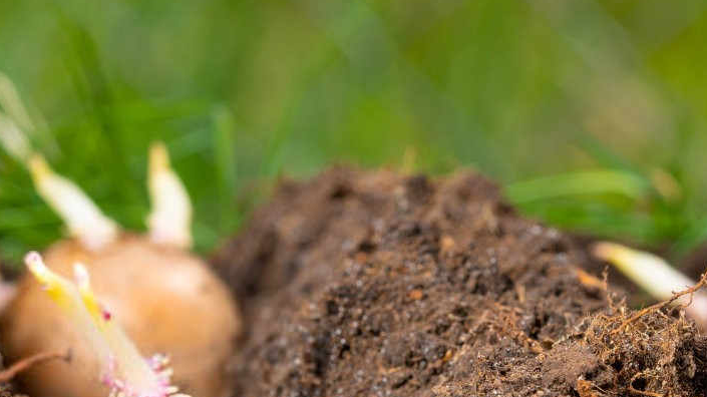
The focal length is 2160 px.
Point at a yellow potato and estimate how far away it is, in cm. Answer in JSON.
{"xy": [145, 313], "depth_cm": 49.0}
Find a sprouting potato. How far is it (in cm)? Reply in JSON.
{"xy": [97, 243], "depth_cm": 51.8}
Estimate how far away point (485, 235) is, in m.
0.480
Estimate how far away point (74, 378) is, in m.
0.477
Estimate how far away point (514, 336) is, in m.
0.443
